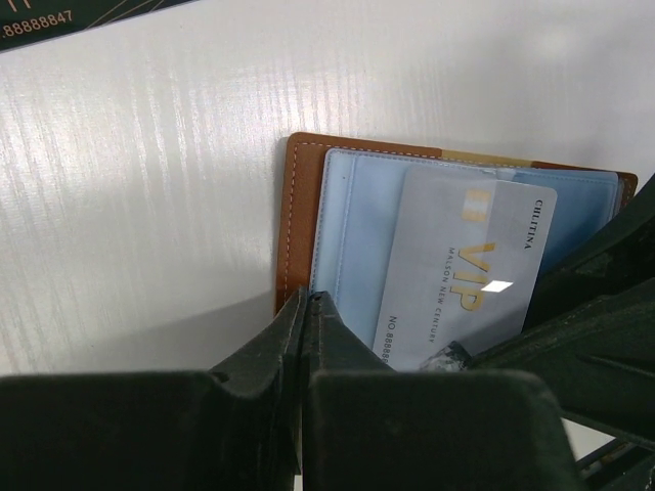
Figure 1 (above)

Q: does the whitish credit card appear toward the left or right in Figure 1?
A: Right.
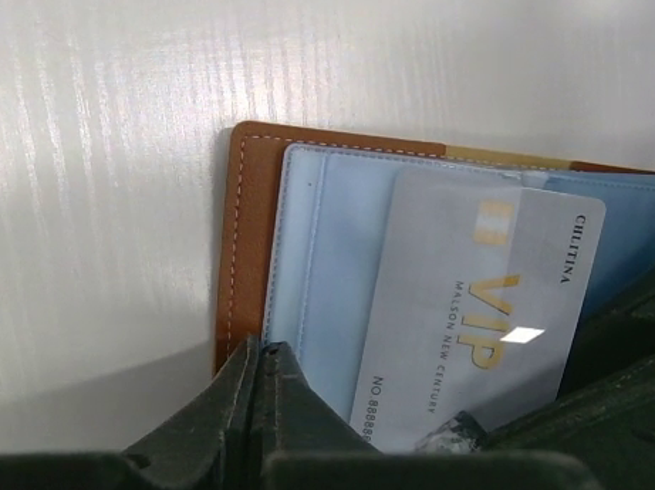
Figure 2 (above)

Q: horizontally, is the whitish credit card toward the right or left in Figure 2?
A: Right.
